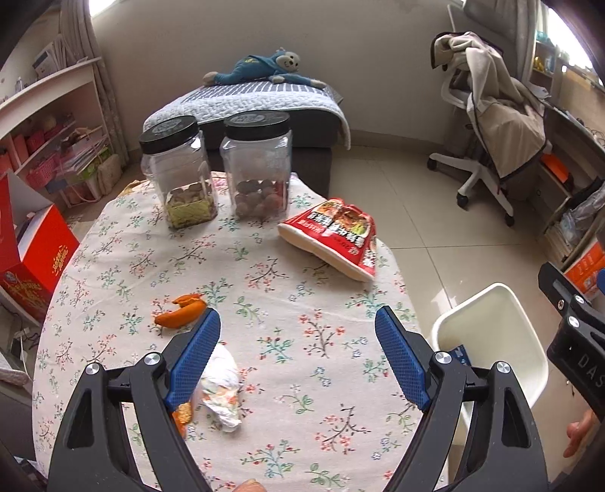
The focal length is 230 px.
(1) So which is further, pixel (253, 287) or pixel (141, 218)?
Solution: Pixel (141, 218)
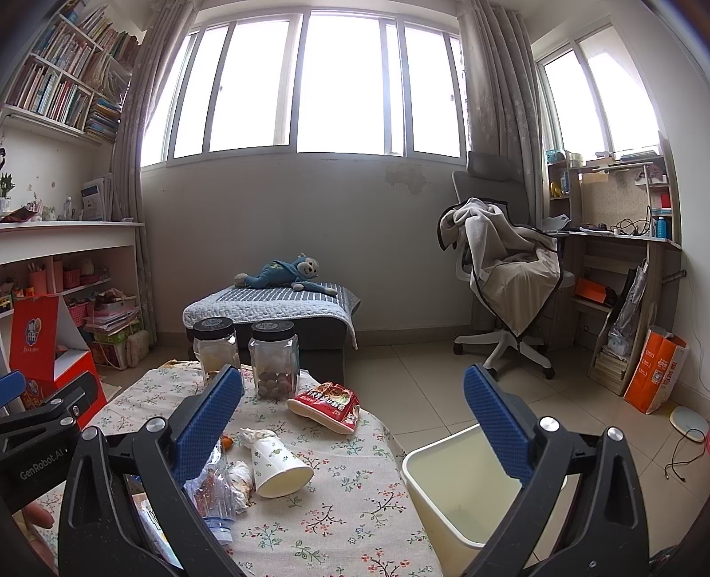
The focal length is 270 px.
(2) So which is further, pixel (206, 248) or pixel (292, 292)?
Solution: Pixel (206, 248)
